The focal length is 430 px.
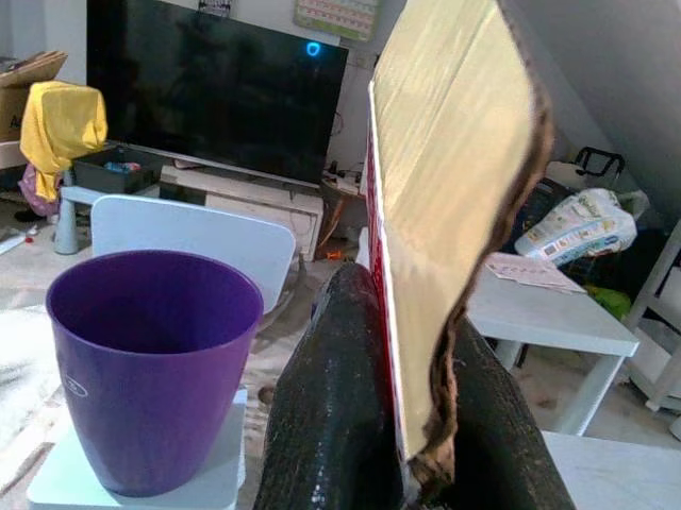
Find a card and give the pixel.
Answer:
[447, 190]

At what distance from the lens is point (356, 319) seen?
2.70 inches

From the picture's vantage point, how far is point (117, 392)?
1.632 feet

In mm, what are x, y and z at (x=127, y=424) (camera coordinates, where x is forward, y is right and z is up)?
(527, -260, -216)

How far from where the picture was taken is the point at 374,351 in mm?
65

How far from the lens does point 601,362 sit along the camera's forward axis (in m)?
1.122

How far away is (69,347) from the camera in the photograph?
490 mm

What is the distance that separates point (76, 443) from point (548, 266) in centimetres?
137.4

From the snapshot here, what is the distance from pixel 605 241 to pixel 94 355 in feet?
5.132

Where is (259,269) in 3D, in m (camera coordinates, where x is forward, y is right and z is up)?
(0.825, -0.154, -0.041)

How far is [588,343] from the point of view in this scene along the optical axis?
3.436 feet

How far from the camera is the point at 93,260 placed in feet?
2.127

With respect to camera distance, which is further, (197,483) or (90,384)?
(197,483)

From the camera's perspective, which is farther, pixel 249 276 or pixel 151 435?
pixel 249 276

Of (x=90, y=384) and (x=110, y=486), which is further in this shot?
(x=110, y=486)

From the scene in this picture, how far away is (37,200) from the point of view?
5.096 feet

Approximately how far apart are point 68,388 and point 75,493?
20.4 centimetres

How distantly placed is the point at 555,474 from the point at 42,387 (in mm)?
1332
